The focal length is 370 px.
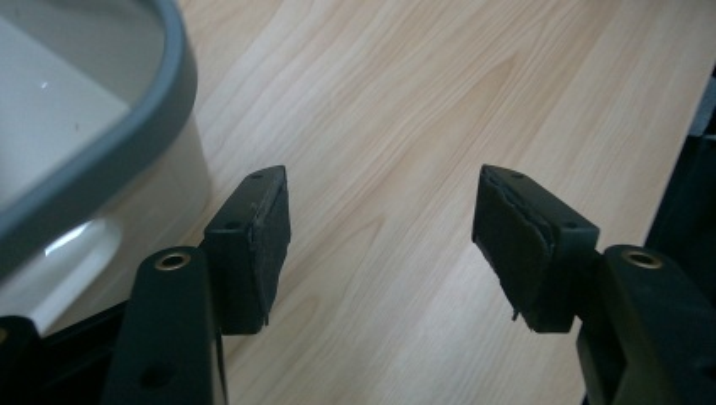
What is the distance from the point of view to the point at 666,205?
0.234m

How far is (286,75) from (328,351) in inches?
5.62

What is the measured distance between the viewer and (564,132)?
223 millimetres

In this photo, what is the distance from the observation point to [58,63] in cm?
17.2

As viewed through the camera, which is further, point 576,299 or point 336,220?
point 336,220

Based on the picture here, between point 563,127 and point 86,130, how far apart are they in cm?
25.5

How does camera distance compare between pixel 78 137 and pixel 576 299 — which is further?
pixel 78 137

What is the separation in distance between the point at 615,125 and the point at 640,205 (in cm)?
5.4

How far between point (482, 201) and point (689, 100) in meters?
0.255

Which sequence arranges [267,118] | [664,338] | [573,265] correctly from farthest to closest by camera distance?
1. [267,118]
2. [573,265]
3. [664,338]

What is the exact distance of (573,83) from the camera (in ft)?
0.780

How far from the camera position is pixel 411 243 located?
0.590 feet

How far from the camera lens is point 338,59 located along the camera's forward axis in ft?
0.688

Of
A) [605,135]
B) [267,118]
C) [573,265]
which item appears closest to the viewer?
[573,265]

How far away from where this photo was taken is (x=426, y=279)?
0.175m

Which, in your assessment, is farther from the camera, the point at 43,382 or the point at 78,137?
the point at 78,137

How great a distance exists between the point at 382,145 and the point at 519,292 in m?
0.123

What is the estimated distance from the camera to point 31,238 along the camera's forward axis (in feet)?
0.241

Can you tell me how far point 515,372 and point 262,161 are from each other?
0.156m

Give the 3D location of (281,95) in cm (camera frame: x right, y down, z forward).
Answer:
(-4.1, -5.7, 19.5)

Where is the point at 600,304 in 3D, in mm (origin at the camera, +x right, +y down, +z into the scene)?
(48, 20, 72)

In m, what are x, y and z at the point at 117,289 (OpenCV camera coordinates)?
(-0.084, 0.030, 0.126)

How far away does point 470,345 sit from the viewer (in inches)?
6.63
